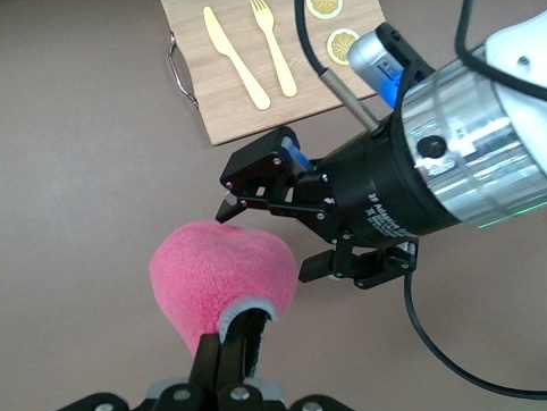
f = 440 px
<question>Depth reading at the cloth at (x=216, y=273)?
[A] 179 millimeters
[B] 83 millimeters
[C] 385 millimeters
[D] 38 millimeters</question>
<answer>A</answer>
<question>Depth reading at the spot at (x=422, y=53)?
[A] 369 millimeters
[B] 741 millimeters</question>
<answer>B</answer>
<question>Depth reading at the spot at (x=35, y=343)?
[A] 578 millimeters
[B] 930 millimeters</question>
<answer>A</answer>
<question>Depth reading at the spot at (x=504, y=140)?
[A] 28 millimeters
[B] 57 millimeters
[C] 241 millimeters
[D] 117 millimeters</question>
<answer>C</answer>
